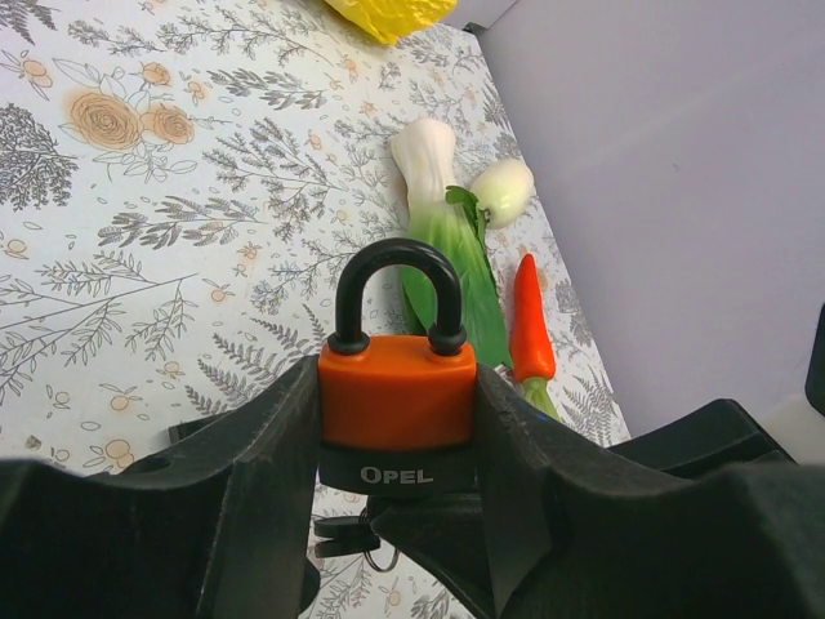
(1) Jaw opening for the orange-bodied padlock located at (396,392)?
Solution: 0.040 meters
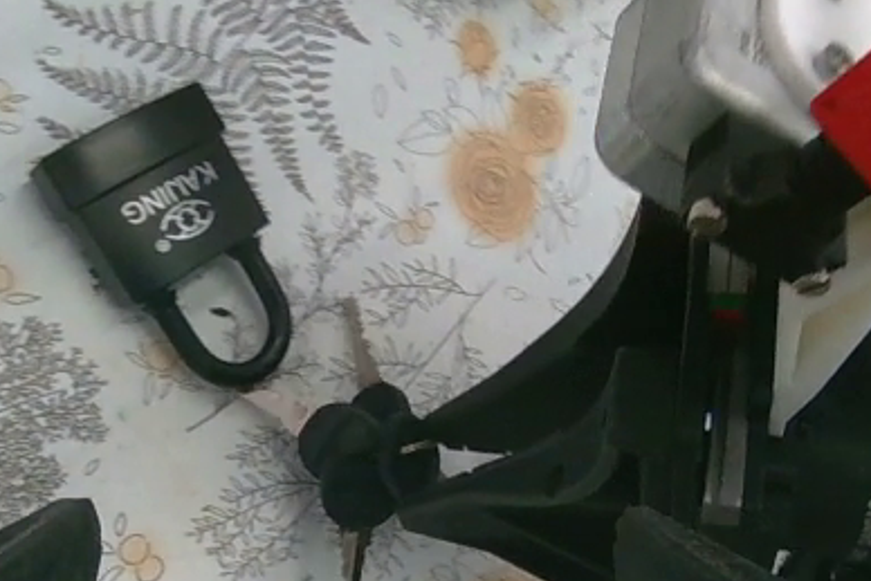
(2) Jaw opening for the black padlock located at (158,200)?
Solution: 0.052 meters
